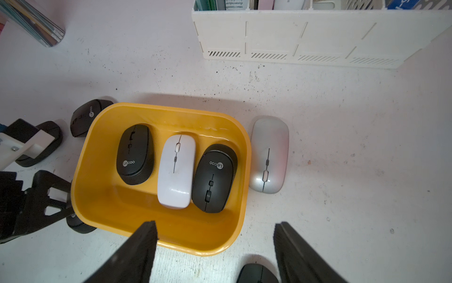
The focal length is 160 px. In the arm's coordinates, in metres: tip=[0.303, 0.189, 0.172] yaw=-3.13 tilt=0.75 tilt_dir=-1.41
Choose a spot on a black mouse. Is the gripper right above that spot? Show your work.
Black mouse: at (217, 166)
Going straight down, the gripper lands at: (233, 205)
Gap right in the image ≈ -0.021 m
Gap up in the image ≈ 0.053 m
Image right, in the arm's axes = (cos(yaw), sin(yaw)) = (cos(-3.13), sin(-3.13)) = (-1.000, -0.012)
Image up, in the arm's axes = (-sin(yaw), cos(yaw)) = (0.012, -1.000)
Move = gap right * image right + gap up * image up = -0.021 * (-1.000, -0.012) + 0.053 * (0.012, -1.000) = (0.022, -0.053) m
New position = tip + move = (0.303, 0.189) + (0.022, -0.053) = (0.325, 0.136) m
Length of the move = sqrt(0.022^2 + (-0.053)^2) = 0.057 m
Lined up (within 0.02 m)? 0.057 >= 0.02, so no
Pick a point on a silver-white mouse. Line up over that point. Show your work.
Silver-white mouse: at (270, 130)
Going straight down, the gripper lands at: (233, 205)
Gap right in the image ≈ 0.062 m
Gap up in the image ≈ 0.108 m
Image right, in the arm's axes = (cos(yaw), sin(yaw)) = (cos(-3.13), sin(-3.13)) = (-1.000, -0.012)
Image up, in the arm's axes = (-sin(yaw), cos(yaw)) = (0.012, -1.000)
Move = gap right * image right + gap up * image up = 0.062 * (-1.000, -0.012) + 0.108 * (0.012, -1.000) = (-0.061, -0.109) m
New position = tip + move = (0.303, 0.189) + (-0.061, -0.109) = (0.242, 0.080) m
Length of the move = sqrt((-0.061)^2 + (-0.109)^2) = 0.125 m
Lined up already (within 0.02 m)? 0.125 >= 0.02, so no
